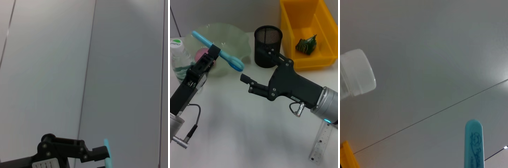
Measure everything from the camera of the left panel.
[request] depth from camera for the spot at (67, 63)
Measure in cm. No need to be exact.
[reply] Approximately 89 centimetres.
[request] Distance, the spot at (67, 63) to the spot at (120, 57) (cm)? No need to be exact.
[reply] Best guess: 24 centimetres.
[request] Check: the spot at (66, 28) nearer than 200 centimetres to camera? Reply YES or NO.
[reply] YES
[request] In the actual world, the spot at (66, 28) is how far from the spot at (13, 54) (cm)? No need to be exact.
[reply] 27 centimetres
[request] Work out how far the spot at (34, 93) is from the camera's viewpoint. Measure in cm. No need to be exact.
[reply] Depth: 79 centimetres.
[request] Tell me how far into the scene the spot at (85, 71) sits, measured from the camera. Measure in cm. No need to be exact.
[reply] Close to 95 centimetres.
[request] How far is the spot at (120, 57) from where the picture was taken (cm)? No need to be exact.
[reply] About 77 centimetres from the camera.
